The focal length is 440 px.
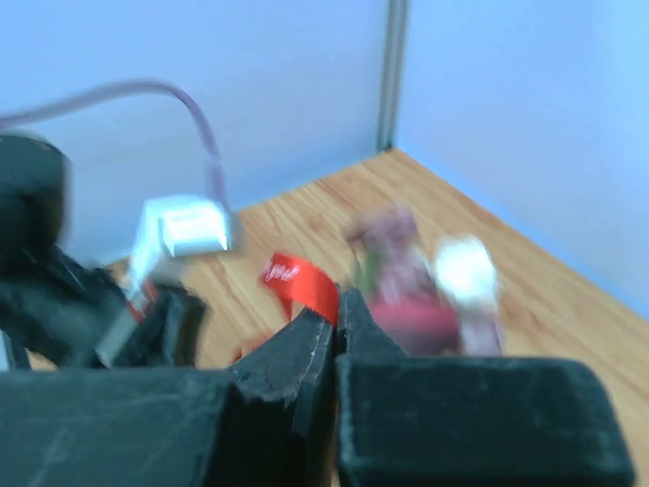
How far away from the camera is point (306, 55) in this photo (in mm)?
727

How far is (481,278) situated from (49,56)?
565 mm

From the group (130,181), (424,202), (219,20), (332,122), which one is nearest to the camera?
(219,20)

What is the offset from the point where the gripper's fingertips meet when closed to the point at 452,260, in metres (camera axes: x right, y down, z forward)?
(0.081, -0.006, 0.139)

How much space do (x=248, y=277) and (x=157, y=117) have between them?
0.271 m

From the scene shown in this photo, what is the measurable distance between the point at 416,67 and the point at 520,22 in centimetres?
22.9

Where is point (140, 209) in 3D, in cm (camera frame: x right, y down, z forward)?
(-29.5, -5.5, 72.6)

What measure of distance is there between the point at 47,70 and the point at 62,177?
39.9 cm

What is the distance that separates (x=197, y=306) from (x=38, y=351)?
0.090 meters

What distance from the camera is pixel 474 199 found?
2.570 ft

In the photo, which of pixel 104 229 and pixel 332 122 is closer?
pixel 104 229

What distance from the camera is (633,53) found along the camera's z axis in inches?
19.22

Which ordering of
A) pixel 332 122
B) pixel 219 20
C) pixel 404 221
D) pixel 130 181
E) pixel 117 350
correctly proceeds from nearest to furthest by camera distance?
pixel 117 350 → pixel 404 221 → pixel 219 20 → pixel 130 181 → pixel 332 122

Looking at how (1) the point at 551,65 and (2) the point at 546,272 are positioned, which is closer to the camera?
(1) the point at 551,65

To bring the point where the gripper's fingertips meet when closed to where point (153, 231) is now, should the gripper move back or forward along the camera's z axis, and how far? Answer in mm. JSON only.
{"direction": "forward", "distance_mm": 116}

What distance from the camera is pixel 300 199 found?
0.784m

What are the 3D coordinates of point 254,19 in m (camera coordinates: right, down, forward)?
(-0.103, -0.331, 0.647)

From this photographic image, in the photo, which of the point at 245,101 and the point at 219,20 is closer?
the point at 219,20

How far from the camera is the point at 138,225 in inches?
29.18

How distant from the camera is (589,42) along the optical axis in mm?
526

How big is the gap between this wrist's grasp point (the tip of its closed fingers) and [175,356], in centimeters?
15.8

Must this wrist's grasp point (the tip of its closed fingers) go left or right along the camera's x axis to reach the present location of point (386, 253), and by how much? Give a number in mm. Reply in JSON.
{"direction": "right", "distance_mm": 40}

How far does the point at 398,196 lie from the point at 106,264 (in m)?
0.496

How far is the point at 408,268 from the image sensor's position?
12.11 inches

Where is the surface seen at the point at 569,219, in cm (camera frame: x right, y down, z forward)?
(37.8, -3.7, 64.0)

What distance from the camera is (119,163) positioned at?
66.5 cm

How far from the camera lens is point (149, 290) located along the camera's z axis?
25.7 cm
